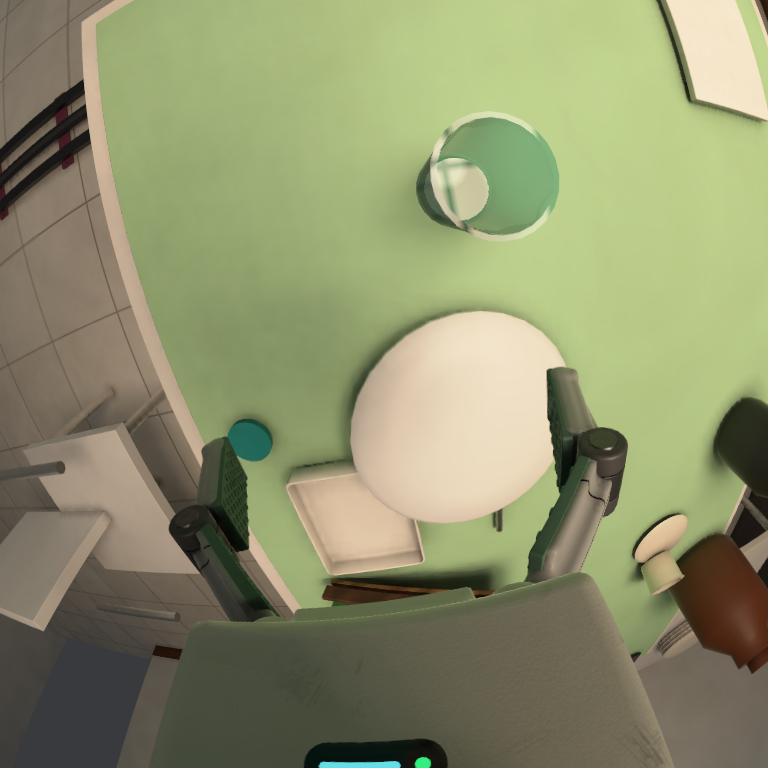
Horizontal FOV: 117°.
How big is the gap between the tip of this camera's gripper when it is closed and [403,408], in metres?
0.205

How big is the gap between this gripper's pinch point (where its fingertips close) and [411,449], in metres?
0.228

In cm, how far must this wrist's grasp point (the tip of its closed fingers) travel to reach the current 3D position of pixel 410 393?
20.2

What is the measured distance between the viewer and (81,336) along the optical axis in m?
1.113

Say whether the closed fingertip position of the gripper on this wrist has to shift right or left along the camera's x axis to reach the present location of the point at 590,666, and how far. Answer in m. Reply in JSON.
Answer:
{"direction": "right", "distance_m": 0.027}

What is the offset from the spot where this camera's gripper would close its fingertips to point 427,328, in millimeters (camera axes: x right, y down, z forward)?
(39, -70, 189)

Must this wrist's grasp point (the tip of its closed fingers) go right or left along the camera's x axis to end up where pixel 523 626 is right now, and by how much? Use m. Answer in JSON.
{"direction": "right", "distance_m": 0.020}

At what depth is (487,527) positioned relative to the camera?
50.1 centimetres

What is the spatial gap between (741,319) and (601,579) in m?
0.539

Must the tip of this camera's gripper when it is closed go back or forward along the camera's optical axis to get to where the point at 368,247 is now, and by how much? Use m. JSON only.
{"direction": "forward", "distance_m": 0.185}

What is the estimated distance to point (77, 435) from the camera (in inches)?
29.94

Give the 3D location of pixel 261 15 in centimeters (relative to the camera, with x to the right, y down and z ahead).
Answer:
(-12.1, -36.4, 23.1)

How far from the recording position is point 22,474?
0.584 meters

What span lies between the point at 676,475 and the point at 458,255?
1.705 feet

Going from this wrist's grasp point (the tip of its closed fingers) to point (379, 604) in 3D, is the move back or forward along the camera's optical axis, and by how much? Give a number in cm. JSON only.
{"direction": "back", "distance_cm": 9.6}

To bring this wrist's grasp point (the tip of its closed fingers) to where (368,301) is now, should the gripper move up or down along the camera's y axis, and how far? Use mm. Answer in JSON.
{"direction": "up", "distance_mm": 100}

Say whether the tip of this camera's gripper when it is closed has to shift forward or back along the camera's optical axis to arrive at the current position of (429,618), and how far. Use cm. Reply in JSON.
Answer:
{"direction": "back", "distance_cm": 10.5}

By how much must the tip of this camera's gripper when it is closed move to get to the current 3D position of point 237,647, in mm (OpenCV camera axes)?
(-27, 27, -106)

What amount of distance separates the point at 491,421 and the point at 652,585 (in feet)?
1.795

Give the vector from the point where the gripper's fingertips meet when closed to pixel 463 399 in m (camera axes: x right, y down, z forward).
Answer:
(0.077, -0.003, 0.210)
